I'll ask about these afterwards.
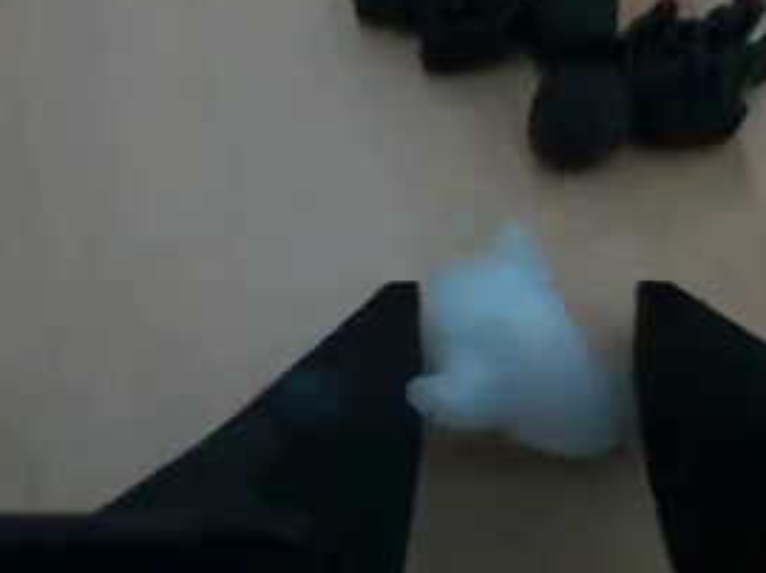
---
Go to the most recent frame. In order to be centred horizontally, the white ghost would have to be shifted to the left.
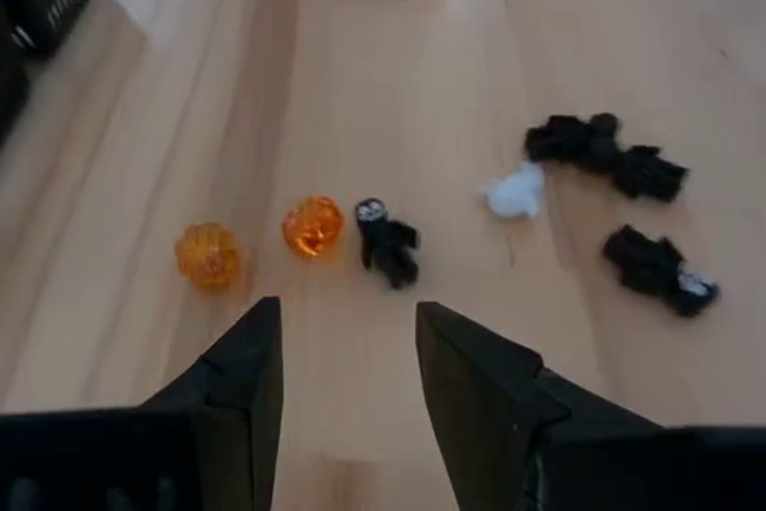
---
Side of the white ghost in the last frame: right.
